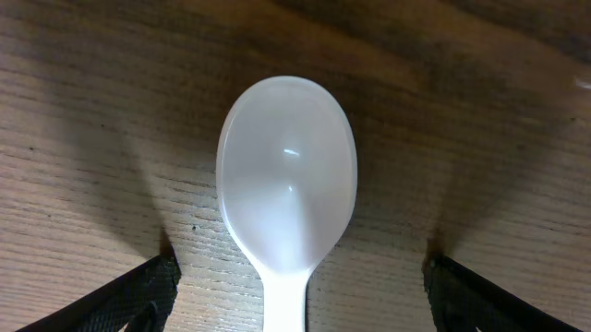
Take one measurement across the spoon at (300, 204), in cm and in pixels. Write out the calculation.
Actual size ≈ 3.4 cm
Edges: (219, 204), (354, 204)
Apparent size = 354 − 219 = 135 px
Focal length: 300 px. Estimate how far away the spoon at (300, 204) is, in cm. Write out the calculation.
Distance = focal length × actual size / apparent size = 300 × 3.4 / 135 = 7.6 cm
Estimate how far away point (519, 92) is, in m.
0.067
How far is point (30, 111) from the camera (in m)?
0.069
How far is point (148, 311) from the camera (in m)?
0.082
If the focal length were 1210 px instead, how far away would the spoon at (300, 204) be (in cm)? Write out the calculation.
Distance = focal length × actual size / apparent size = 1210 × 3.4 / 135 = 30.5 cm
